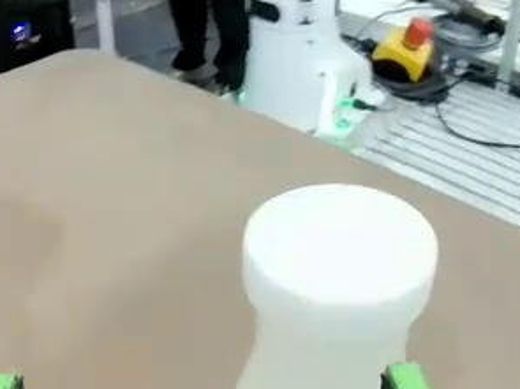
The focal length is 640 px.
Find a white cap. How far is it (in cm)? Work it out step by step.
Pixel: (339, 256)
Edge pixels: (246, 239), (432, 280)
Size in the image = √((432 − 246)² + (280 − 239)²) = 190 px
Real size ≈ 4.8 cm
Depth = focal length × real size / size in the image = 640 × 4.8 / 190 = 16.2 cm
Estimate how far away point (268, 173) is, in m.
0.514
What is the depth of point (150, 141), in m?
0.570
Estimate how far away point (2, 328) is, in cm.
38.1
